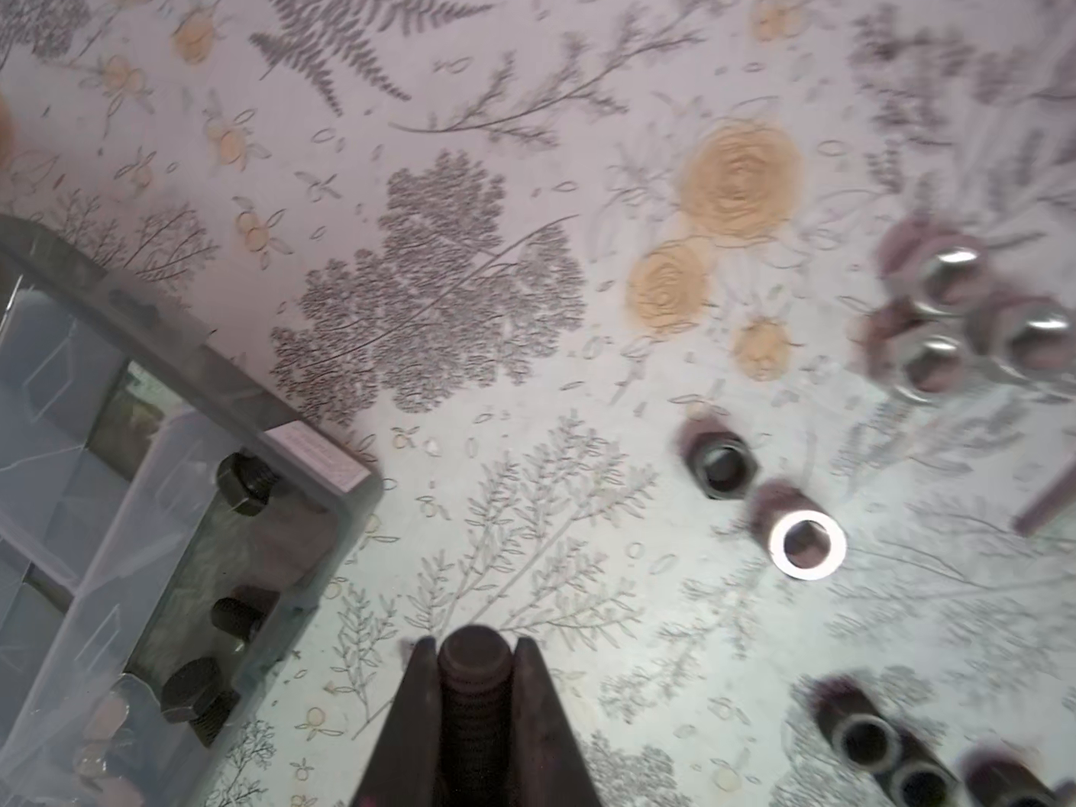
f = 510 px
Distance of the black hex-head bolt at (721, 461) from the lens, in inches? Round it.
Estimated at 7 inches.
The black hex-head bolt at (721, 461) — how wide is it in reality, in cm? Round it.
Close to 2 centimetres.
